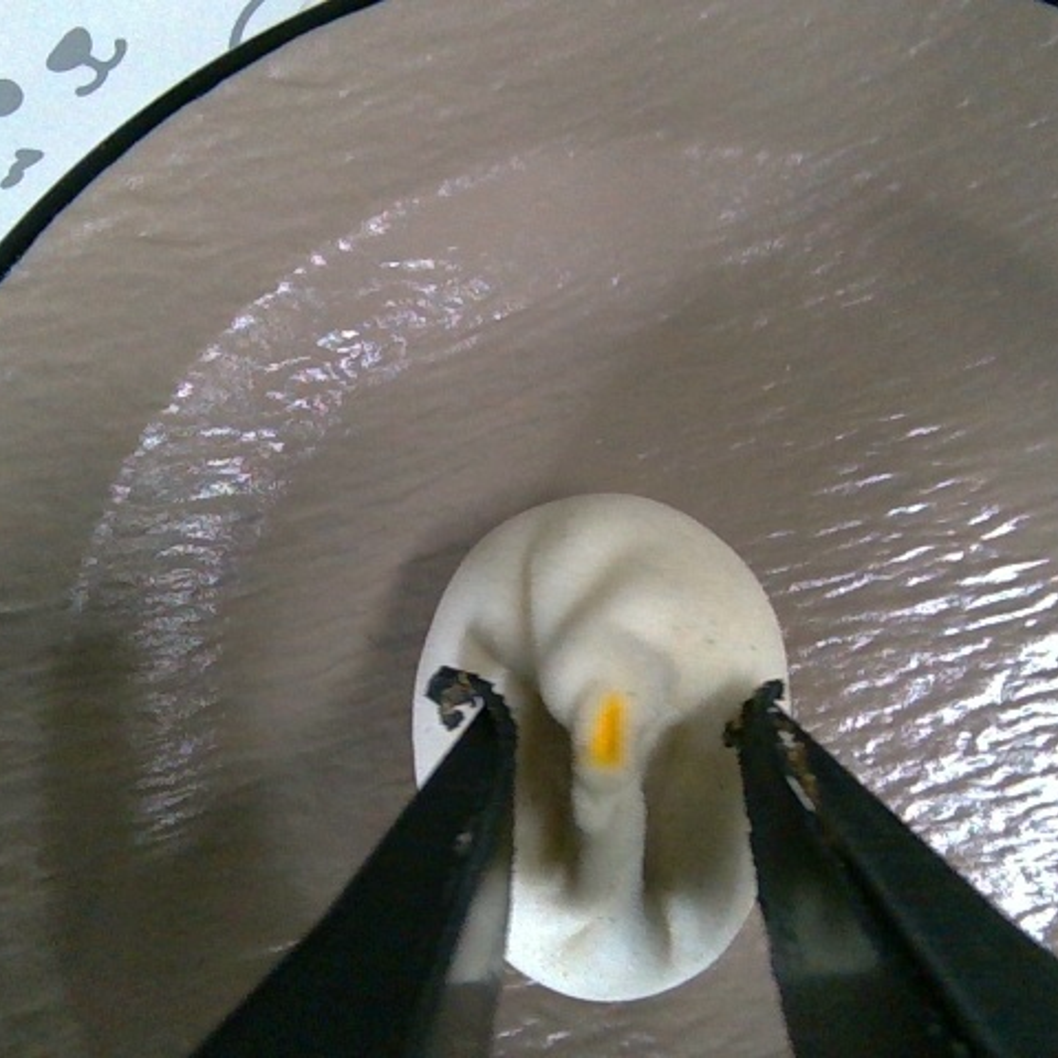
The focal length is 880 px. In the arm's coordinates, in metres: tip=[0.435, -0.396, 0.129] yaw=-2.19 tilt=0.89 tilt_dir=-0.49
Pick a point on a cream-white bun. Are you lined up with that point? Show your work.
Cream-white bun: at (624, 633)
Where the gripper would land if lowered vertically: (615, 727)
Offset right in the image ≈ 0.001 m
Offset up in the image ≈ 0.008 m
Image right, in the arm's axes = (cos(yaw), sin(yaw)) = (cos(-2.19), sin(-2.19)) = (-0.580, -0.814)
Image up, in the arm's axes = (-sin(yaw), cos(yaw)) = (0.814, -0.580)
Move = offset right * image right + offset up * image up = 0.001 * (-0.580, -0.814) + 0.008 * (0.814, -0.580) = (0.006, -0.005) m
Target = tip + move = (0.435, -0.396) + (0.006, -0.005) = (0.441, -0.401) m
Distance to move = sqrt(0.006^2 + (-0.005)^2) = 0.008 m
Lined up (within 0.02 m)? 0.008 < 0.02, so yes
